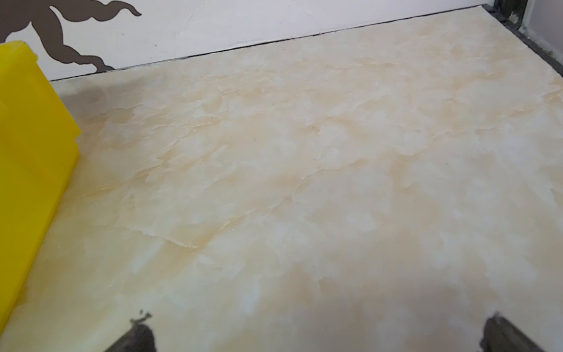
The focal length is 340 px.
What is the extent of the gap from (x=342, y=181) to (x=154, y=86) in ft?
0.862

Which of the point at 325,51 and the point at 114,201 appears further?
the point at 325,51

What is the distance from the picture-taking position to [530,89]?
0.268 m

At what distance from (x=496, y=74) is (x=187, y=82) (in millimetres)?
324

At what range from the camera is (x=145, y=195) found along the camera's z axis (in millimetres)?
284

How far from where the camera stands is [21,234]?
251 mm

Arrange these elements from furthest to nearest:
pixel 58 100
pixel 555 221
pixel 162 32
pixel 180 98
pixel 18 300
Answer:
pixel 162 32 > pixel 180 98 > pixel 58 100 > pixel 18 300 > pixel 555 221

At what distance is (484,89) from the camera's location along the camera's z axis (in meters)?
0.280

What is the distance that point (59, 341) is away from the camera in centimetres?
21.7

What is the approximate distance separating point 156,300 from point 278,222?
0.085 meters

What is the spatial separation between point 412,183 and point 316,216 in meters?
0.071

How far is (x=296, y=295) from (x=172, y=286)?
78mm

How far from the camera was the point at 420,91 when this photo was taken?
0.297m

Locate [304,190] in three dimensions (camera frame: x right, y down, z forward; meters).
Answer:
(0.018, 0.009, 0.251)

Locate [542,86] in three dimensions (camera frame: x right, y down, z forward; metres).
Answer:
(0.229, -0.073, 0.267)

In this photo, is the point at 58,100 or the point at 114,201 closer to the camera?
the point at 114,201

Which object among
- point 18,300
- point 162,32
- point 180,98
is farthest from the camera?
point 162,32

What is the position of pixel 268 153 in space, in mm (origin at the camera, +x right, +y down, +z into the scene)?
(-9, -19, 286)

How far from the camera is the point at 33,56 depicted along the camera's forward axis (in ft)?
0.921

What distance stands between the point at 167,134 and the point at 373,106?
0.639ft

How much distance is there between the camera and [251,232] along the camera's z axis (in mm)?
237

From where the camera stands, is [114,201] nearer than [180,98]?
Yes

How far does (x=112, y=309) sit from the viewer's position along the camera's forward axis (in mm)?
223
